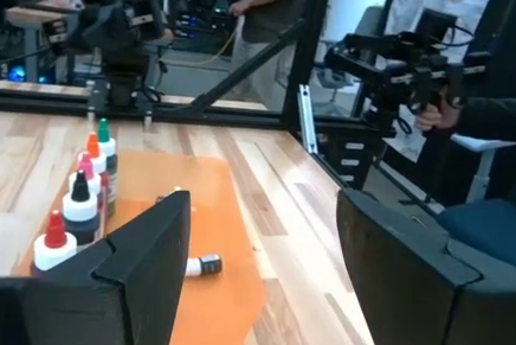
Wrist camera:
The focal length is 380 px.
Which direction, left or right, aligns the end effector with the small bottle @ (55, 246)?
left

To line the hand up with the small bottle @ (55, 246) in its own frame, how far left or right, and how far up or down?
13.1 cm left, then 9.9 cm down

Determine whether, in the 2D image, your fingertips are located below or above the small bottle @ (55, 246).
above

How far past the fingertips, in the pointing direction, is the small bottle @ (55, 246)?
approximately 12.2 cm

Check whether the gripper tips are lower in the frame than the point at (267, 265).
no

